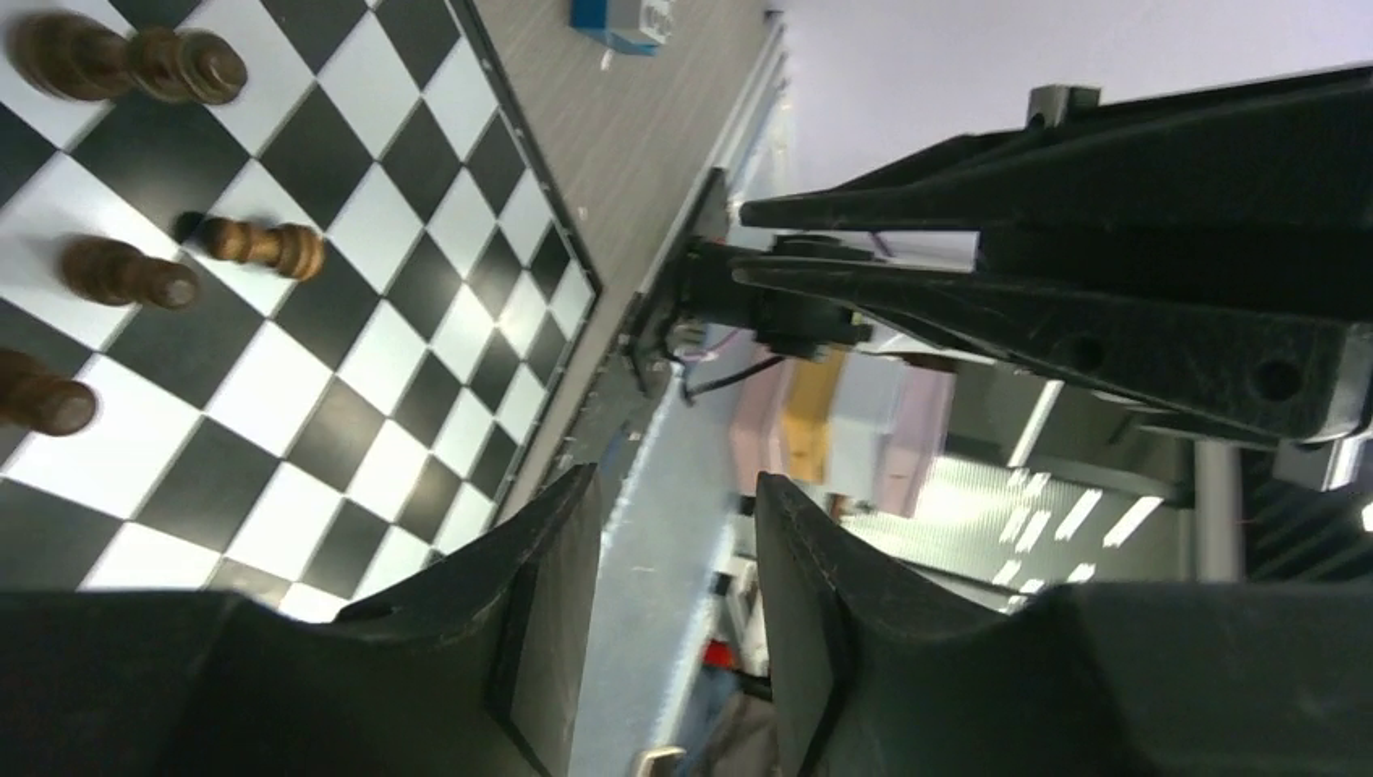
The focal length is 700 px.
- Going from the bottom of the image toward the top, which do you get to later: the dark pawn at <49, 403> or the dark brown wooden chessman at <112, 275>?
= the dark brown wooden chessman
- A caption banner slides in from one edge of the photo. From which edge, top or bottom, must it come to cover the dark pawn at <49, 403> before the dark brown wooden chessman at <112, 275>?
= bottom
